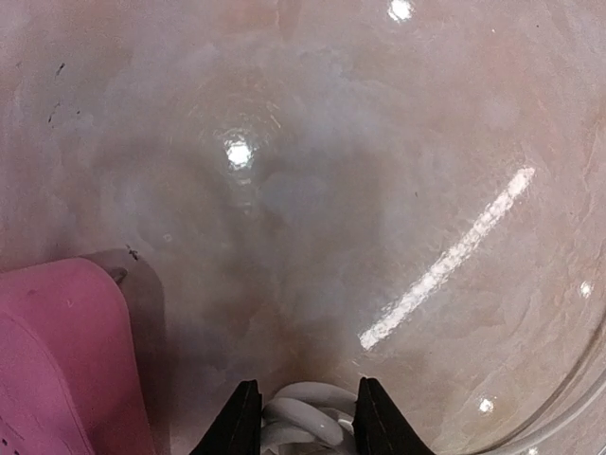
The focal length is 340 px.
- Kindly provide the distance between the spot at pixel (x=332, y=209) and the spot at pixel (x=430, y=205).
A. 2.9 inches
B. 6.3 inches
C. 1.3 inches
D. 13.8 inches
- C
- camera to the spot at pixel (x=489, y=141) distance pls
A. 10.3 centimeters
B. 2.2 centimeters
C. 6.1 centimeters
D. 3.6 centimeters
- A
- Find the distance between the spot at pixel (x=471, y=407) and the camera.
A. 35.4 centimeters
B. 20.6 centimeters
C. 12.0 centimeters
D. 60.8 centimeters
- C
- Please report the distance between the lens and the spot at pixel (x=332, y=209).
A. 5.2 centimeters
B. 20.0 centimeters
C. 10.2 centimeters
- C
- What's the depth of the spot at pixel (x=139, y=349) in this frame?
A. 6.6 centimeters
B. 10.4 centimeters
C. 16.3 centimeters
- B
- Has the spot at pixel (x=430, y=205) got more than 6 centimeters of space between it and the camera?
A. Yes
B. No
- A
